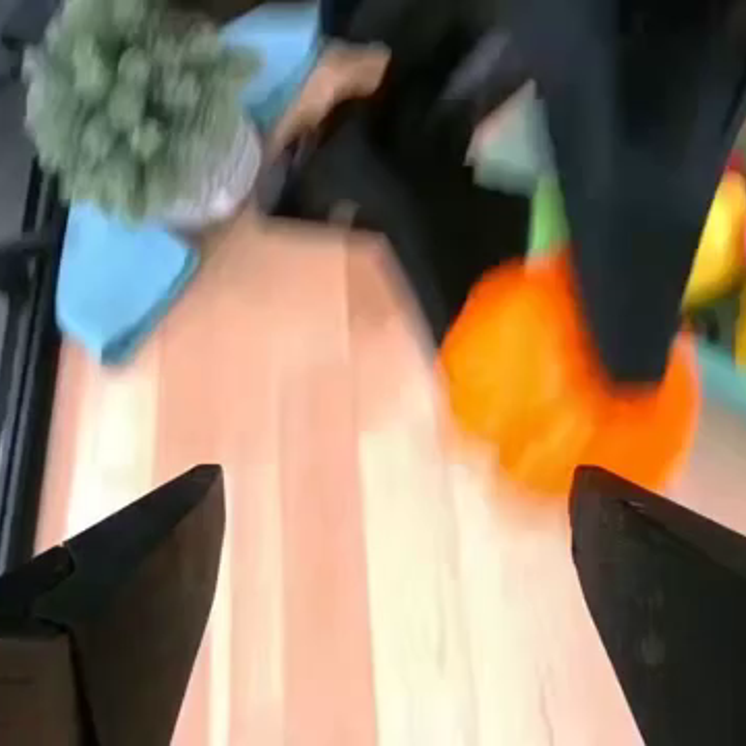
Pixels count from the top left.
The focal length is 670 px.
<question>How far forward until the jaws are level with the pumpkin at pixel (562, 384)? [cm]</question>
<answer>0.8 centimetres</answer>
<question>Seen from my wrist camera, is the pumpkin at pixel (562, 384) above or below my line, and how far? [cm]</question>
<answer>1.6 centimetres up</answer>
<question>Relative to the hand, does the pumpkin at pixel (562, 384) fall on the left or right?</question>
<answer>Right</answer>
